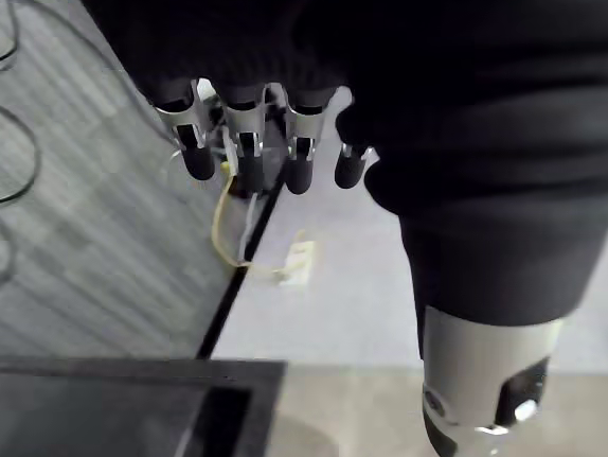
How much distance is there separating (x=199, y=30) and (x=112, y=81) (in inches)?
32.90

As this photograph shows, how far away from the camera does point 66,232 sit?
0.63 meters

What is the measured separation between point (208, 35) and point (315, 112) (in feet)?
0.20

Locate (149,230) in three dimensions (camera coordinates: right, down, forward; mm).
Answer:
(-366, 5, 768)

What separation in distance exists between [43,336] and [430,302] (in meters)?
0.73

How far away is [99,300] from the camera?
65.8cm

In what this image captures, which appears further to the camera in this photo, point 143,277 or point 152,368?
point 143,277

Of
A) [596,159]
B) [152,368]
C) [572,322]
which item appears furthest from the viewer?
[572,322]

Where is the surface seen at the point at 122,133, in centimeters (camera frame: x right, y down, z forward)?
(-41.4, -21.7, 74.2)

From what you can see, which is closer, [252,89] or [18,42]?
[252,89]

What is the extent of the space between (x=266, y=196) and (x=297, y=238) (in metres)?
0.23

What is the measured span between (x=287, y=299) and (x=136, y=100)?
0.62 metres

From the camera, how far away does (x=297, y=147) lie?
0.15 metres

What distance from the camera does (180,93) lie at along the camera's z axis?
105 millimetres

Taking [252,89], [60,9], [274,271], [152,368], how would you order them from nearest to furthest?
[252,89] < [152,368] < [60,9] < [274,271]

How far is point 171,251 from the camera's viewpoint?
806 mm

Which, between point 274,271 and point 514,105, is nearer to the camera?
point 514,105

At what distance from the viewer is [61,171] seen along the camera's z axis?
2.076ft

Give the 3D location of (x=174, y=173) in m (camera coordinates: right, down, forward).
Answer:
(-0.338, -0.143, 0.843)

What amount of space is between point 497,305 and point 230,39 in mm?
76

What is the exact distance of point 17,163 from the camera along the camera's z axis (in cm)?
57.6

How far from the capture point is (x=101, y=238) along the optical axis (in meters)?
0.68

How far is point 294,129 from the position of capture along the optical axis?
5.51 inches
